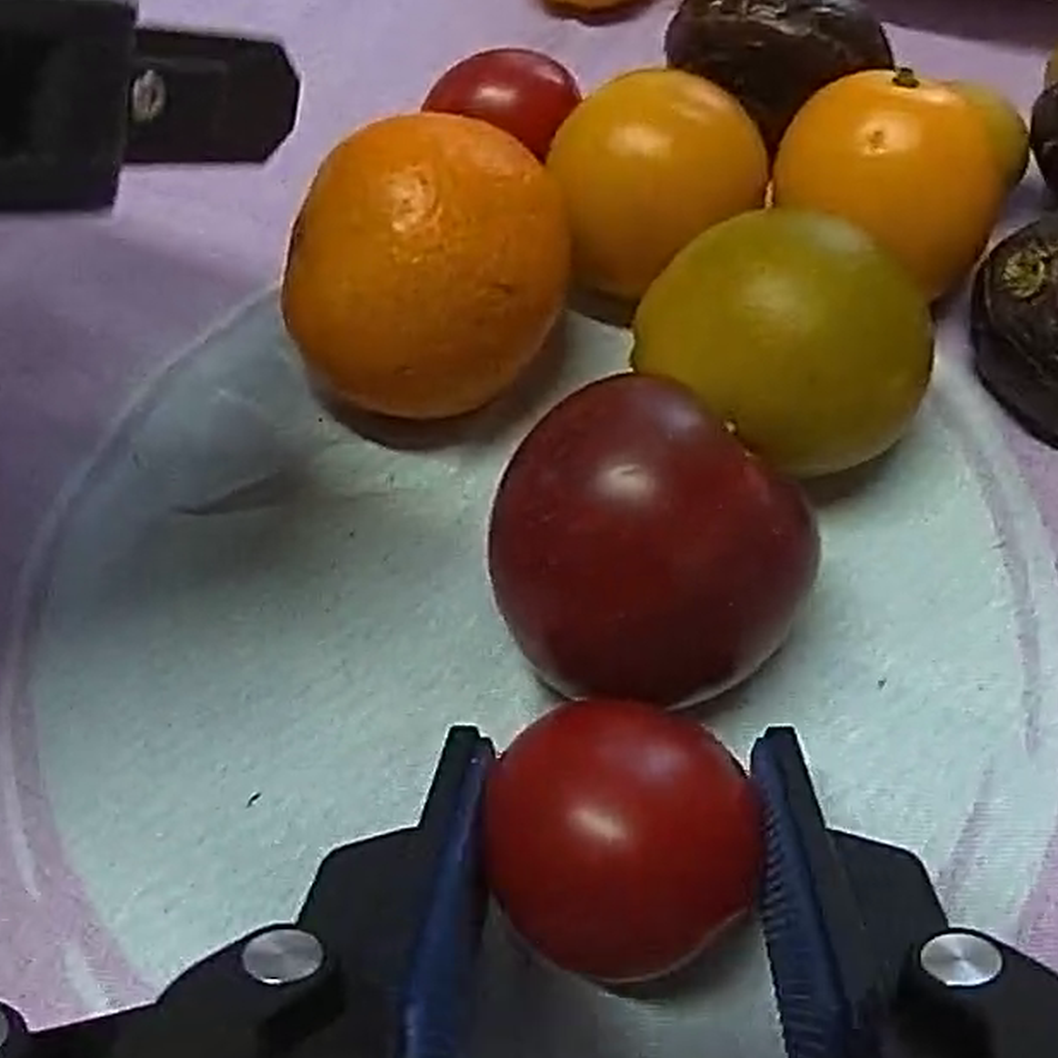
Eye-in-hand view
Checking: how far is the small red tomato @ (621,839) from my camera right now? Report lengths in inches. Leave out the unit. 3.9
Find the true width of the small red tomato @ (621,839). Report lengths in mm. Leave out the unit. 29
